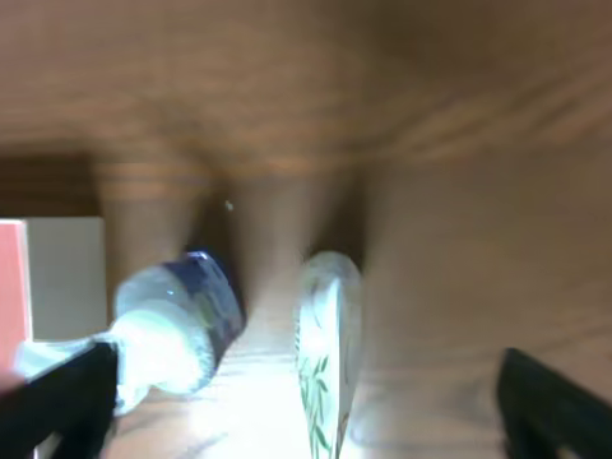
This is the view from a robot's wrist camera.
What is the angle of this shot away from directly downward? About 4 degrees
